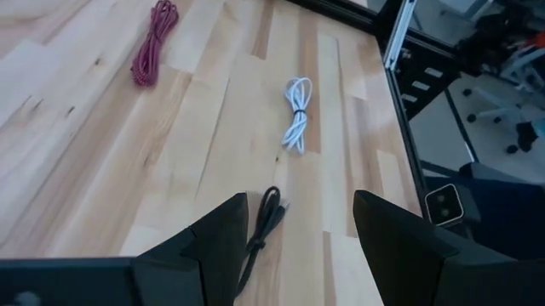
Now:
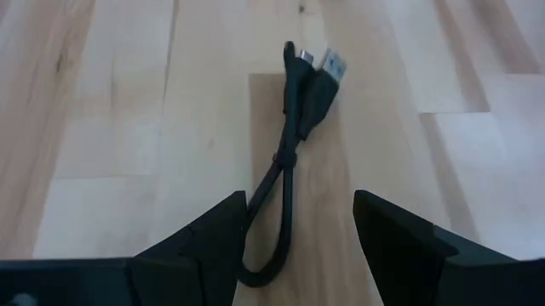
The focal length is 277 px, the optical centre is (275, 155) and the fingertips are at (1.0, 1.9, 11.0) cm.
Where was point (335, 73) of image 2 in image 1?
[285, 206]
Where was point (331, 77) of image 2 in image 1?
[283, 207]
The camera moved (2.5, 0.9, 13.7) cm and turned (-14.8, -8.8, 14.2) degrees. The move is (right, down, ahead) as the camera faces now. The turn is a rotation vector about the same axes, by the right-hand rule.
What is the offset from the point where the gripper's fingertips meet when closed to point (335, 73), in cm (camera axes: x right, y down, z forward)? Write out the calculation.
Match in image 1: (285, 206)
Lens distortion: small
With the camera's turn undone = (285, 206) rotated by (14.8, 8.8, -14.2) degrees = (331, 125)
Shift in y = 125 - 73 = 52 px
Pixels from centre = 125 - 155 = -30 px
Depth = (focal length * move down - pixels from centre * move ahead) / shift = (277 * 0.9 - (-30) * 13.7) / 52 = (249.3 - (-411)) / 52 = 660.3 / 52 = 12.7 cm
Right of the camera = (x - centre x) * depth / focal length = (335 - 275) * 12.7 / 277 = 2.8 cm
Down from the camera = (y - centre y) * depth / focal length = (73 - 155) * 12.7 / 277 = -3.8 cm
From the fingertips = (right, down, depth) - fingertips = (2.8, -3.8, 12.7) - (1.0, 1.9, 11.0) = (1.8, -5.7, 1.7) cm
Between the fingers? no
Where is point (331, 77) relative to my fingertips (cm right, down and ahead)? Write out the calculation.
Match in image 1: (283, 207)
Lens distortion: small
With the camera's turn undone = (283, 207) rotated by (14.8, 8.8, -14.2) degrees = (329, 127)
Shift in y = 127 - 77 = 50 px
Pixels from centre = 127 - 155 = -28 px
Depth = (focal length * move down - pixels from centre * move ahead) / shift = (277 * 0.9 - (-28) * 13.7) / 50 = (249.3 - (-383.6)) / 50 = 632.9 / 50 = 12.7 cm
Right of the camera = (x - centre x) * depth / focal length = (331 - 275) * 12.7 / 277 = 2.6 cm
Down from the camera = (y - centre y) * depth / focal length = (77 - 155) * 12.7 / 277 = -3.6 cm
From the fingertips = (right, down, depth) - fingertips = (2.6, -3.6, 12.7) - (1.0, 1.9, 11.0) = (1.6, -5.5, 1.7) cm
Between the fingers? no
